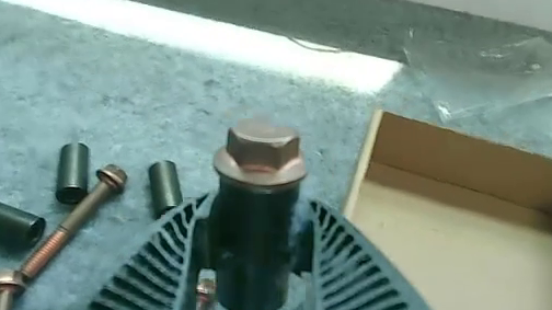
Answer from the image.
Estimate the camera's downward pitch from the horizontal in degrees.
51°

